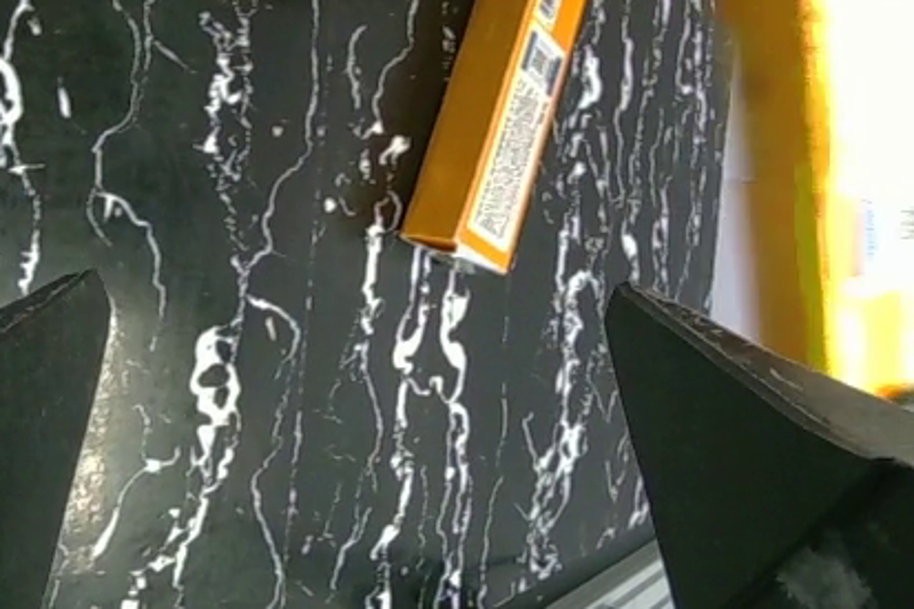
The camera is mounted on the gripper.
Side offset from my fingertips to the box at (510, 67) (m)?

Right 0.07 metres

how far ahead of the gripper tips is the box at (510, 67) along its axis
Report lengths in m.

0.26 metres

